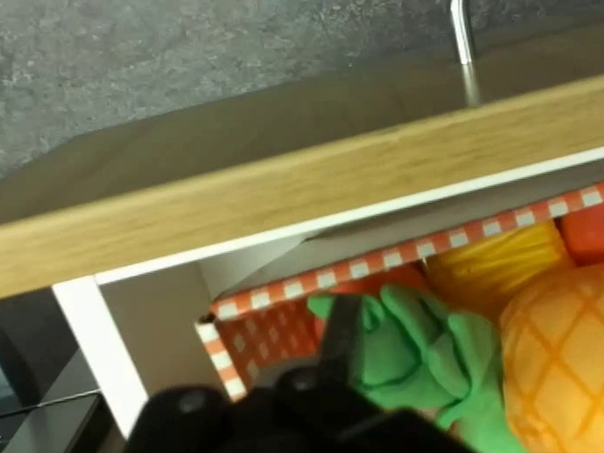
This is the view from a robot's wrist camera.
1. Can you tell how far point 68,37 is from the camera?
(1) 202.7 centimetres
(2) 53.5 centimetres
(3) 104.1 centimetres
(3)
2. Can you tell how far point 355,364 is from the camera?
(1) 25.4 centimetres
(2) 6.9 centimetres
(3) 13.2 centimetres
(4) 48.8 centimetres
(3)
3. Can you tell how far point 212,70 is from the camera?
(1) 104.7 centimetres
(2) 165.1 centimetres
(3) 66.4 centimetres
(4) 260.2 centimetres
(1)
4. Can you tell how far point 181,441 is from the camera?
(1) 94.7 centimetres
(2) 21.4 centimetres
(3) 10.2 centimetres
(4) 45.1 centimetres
(3)
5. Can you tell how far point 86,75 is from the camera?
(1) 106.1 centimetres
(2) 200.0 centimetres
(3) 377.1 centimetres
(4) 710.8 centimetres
(1)
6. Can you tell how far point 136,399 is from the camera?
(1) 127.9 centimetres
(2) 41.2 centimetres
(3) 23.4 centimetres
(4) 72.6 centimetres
(3)
